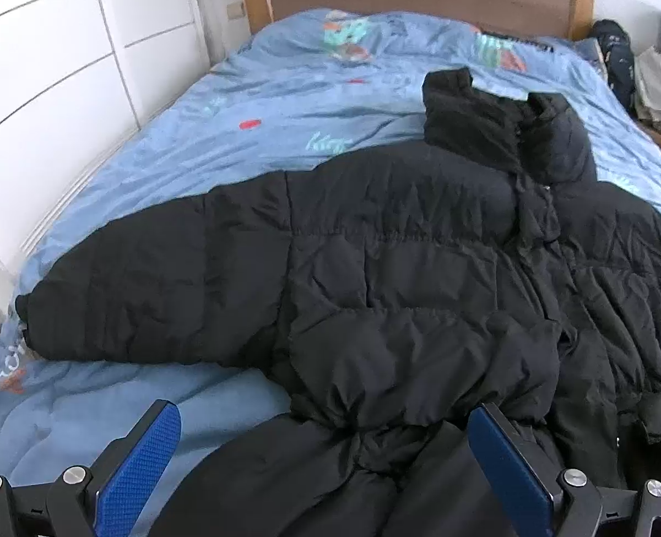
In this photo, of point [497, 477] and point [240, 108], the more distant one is point [240, 108].
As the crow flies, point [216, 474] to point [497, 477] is 154 millimetres.
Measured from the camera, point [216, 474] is 159 millimetres away.
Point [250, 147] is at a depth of 508 millimetres.
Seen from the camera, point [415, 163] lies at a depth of 339 millimetres.
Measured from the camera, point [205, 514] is 141 millimetres away.
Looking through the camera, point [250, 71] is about 924 millimetres away.
